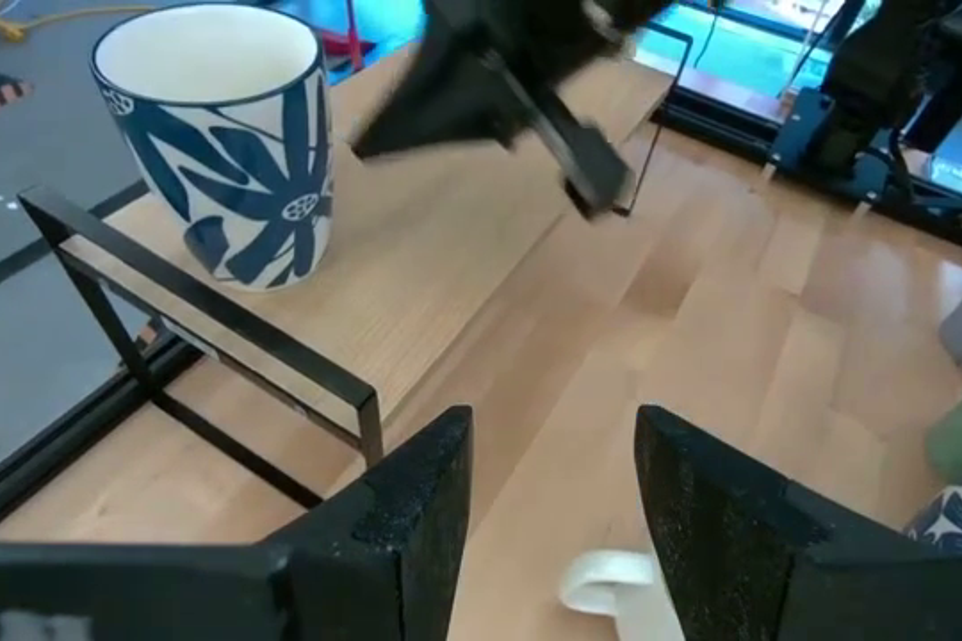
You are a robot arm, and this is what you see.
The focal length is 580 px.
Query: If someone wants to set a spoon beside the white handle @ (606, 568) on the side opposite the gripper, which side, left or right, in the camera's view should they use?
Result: right
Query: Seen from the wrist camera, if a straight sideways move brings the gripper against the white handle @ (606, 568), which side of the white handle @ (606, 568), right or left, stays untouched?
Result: right
